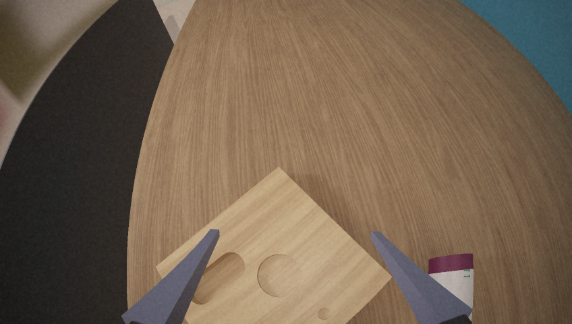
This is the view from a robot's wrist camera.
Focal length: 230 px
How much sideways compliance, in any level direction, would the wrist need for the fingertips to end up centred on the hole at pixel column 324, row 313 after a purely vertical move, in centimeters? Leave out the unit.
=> 6
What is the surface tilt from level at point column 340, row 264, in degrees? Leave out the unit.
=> 0
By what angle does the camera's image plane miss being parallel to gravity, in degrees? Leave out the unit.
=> 59
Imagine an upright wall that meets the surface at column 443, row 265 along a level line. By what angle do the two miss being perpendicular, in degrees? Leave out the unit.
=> 50
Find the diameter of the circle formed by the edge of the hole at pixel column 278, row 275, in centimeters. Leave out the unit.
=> 4
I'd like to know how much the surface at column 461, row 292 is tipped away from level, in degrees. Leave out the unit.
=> 4
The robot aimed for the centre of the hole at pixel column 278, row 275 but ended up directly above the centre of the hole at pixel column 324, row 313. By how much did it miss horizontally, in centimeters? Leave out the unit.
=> 6
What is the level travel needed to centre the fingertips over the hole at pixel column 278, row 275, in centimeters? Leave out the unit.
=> 3
